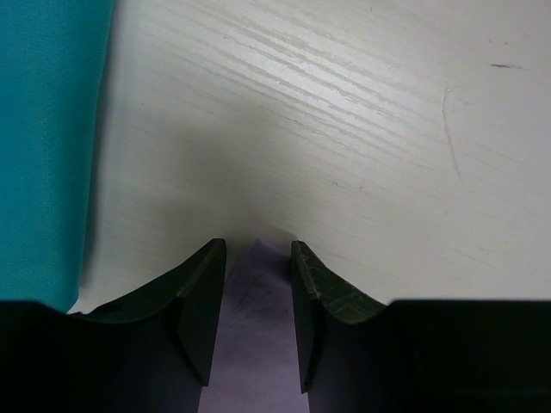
> Are my fingertips within 2.2 inches of the teal cloth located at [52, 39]? Yes or no?
No.
